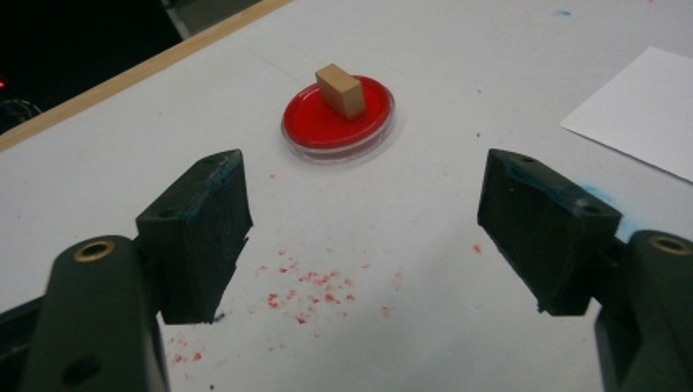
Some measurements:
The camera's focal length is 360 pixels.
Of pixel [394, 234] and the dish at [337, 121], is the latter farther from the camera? Yes
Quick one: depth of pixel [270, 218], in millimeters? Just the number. 216
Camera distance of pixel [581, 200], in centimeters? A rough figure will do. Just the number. 8
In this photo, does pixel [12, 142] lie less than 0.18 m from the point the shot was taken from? No
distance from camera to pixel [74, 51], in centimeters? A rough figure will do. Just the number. 147
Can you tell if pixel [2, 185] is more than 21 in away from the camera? No
